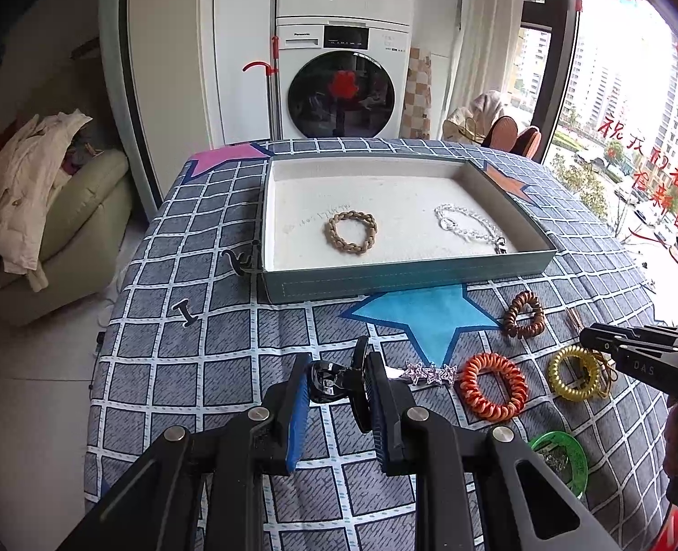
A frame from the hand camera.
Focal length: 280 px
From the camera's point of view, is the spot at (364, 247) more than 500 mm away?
No.

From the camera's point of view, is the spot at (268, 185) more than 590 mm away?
No.

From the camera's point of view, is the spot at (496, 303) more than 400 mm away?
No.

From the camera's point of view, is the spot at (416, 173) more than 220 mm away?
Yes.

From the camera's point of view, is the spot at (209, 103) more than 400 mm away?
Yes.

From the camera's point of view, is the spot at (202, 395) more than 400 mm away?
No.

